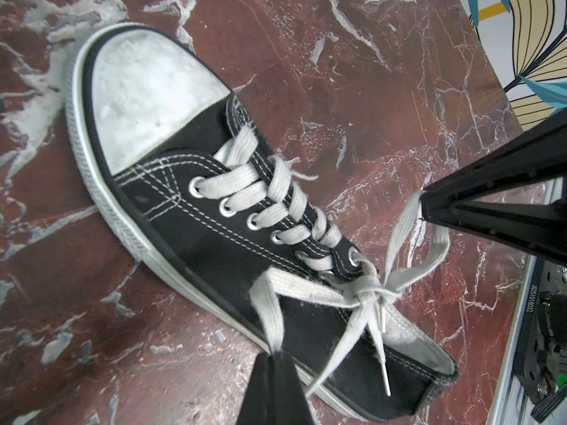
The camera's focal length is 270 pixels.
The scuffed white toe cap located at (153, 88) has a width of 5.3 cm.
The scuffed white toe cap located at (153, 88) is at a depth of 12.0 cm.
